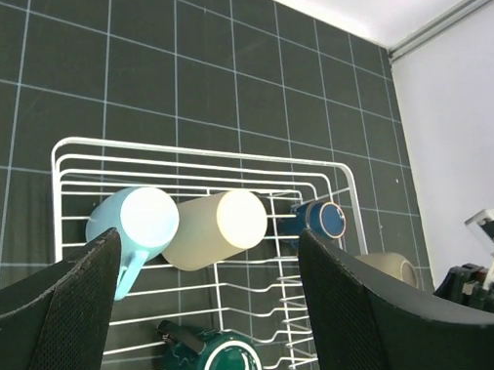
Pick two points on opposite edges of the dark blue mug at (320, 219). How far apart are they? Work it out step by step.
Actual size ≈ 9.3 cm
Edge pixels: (278, 219), (345, 219)
Apparent size = 345 - 278 = 67 px
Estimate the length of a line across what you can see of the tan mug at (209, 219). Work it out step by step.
Actual size ≈ 6.9 cm
Edge pixels: (202, 197), (222, 259)
Apparent size = sqrt((222 - 202)^2 + (259 - 197)^2) = 65 px
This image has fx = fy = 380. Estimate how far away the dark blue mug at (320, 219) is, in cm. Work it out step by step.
Distance = focal length * actual size / apparent size = 380 * 9.3 / 67 = 52.7 cm
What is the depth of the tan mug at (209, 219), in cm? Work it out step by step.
Distance = focal length * actual size / apparent size = 380 * 6.9 / 65 = 40.3 cm
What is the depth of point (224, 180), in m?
0.570
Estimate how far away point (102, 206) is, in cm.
39.1
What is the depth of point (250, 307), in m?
0.539
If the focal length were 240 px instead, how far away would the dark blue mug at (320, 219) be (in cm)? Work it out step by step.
Distance = focal length * actual size / apparent size = 240 * 9.3 / 67 = 33.3 cm
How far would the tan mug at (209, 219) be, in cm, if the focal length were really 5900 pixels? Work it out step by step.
Distance = focal length * actual size / apparent size = 5900 * 6.9 / 65 = 626.3 cm
